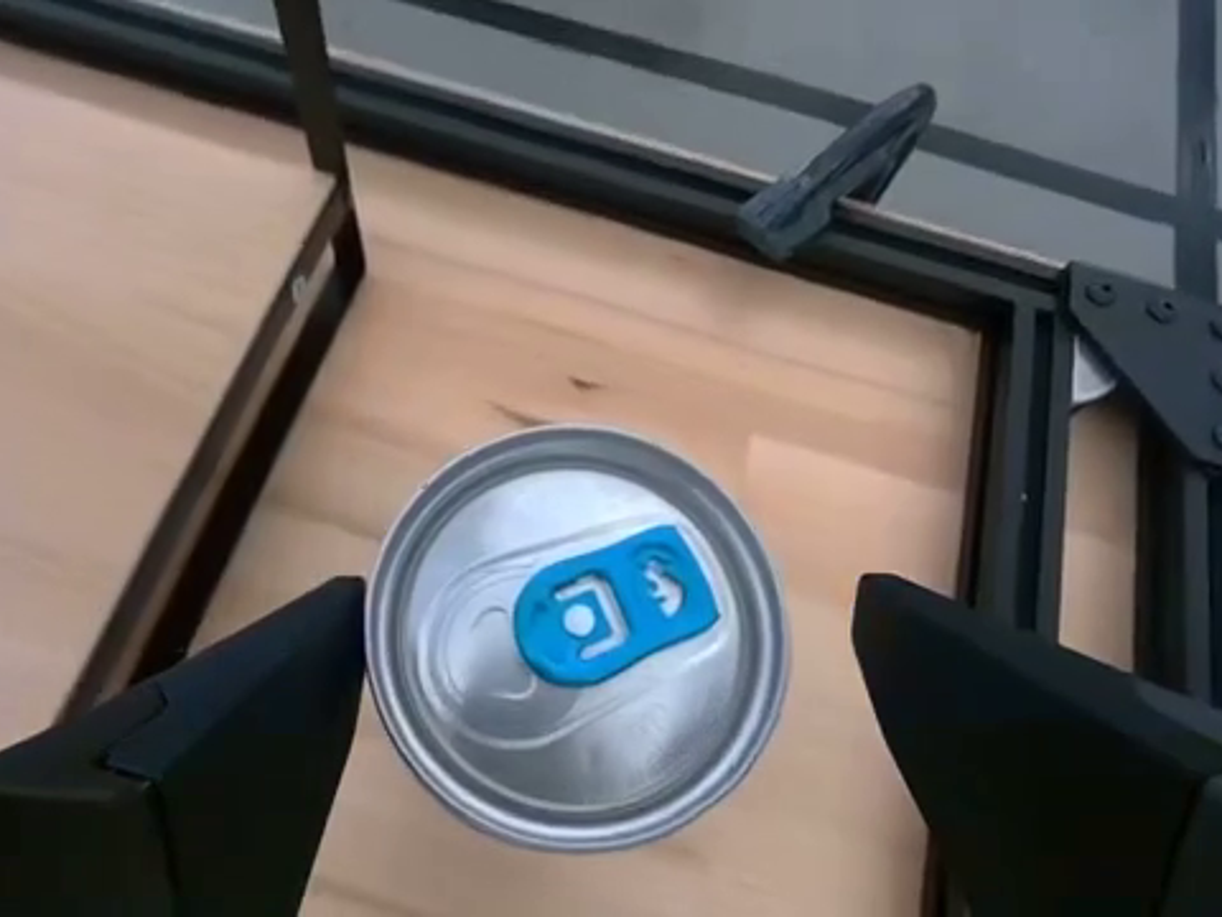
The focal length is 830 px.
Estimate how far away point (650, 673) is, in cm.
10.7
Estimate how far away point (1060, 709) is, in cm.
7.0
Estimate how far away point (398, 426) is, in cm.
25.3
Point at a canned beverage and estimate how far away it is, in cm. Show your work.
Pixel: (576, 625)
Edge pixels: (576, 429), (576, 849)
Span in pixels = 849 - 429 = 420 px
True span ≈ 5.3 cm
Distance = focal length × true span / span in pixels = 830 × 5.3 / 420 = 10.5 cm
